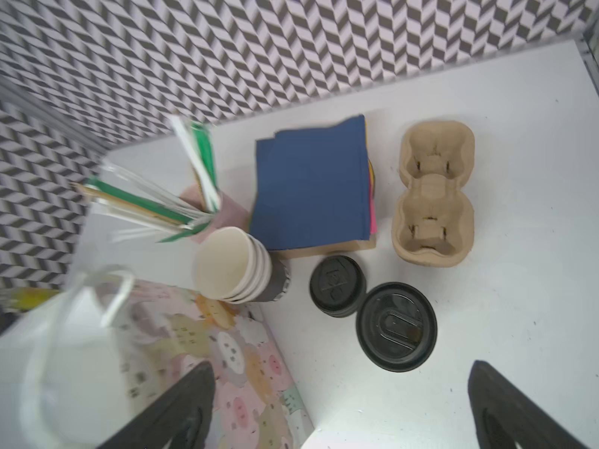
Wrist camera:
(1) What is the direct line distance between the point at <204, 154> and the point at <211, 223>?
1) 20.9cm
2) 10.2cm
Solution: 2) 10.2cm
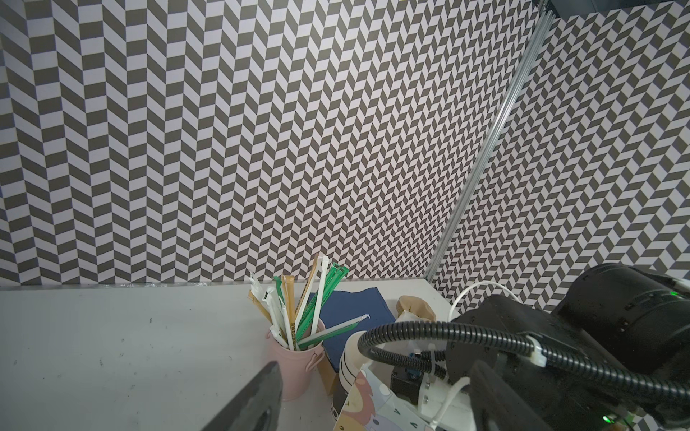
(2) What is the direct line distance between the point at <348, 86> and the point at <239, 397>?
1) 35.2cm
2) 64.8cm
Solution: 2) 64.8cm
